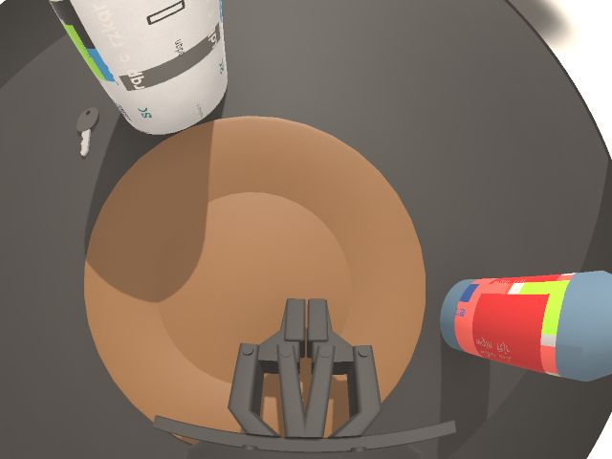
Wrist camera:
Prompt: Estimate the distance between the camera and the bottle near x=535, y=322. Use a full sentence.
Response: The distance from the camera to the bottle near x=535, y=322 is 78 millimeters.

Prompt: So how far away from us is point x=141, y=127 in this picture? Tell me briefly.
Response: The camera's distance to point x=141, y=127 comes out to 125 millimeters.

Prompt: What's the length of the vector from point x=285, y=264 to the bottle near x=535, y=322? Tell me briefly.
Response: Straight-line distance, point x=285, y=264 to the bottle near x=535, y=322: 126 millimeters.

Prompt: The key near x=86, y=126 — depth? Use a full sentence.
Response: The key near x=86, y=126 has a depth from the camera of 125 millimeters.

Prompt: Quick one: depth of the can near x=152, y=56? Use a full sentence.
Response: The camera's distance to the can near x=152, y=56 comes out to 77 millimeters.

Prompt: camera to the plate near x=237, y=261 distance pls
Use a full sentence.
Response: The distance between the lens and the plate near x=237, y=261 is 130 millimeters.

Prompt: how far away is point x=62, y=250 from the camera in this shot
Use a full sentence.
Response: From the viewpoint of this photo, point x=62, y=250 is 113 millimeters away.

